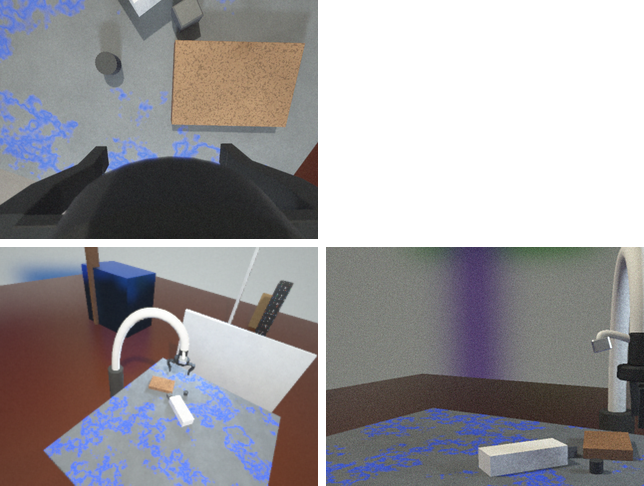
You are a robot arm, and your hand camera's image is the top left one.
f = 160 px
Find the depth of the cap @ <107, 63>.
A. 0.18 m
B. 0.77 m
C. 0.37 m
A. 0.18 m

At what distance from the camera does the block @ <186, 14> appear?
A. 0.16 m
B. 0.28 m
A. 0.16 m

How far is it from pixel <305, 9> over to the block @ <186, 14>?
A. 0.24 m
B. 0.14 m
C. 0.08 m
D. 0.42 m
B. 0.14 m

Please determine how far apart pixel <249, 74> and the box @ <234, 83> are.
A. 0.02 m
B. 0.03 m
A. 0.02 m

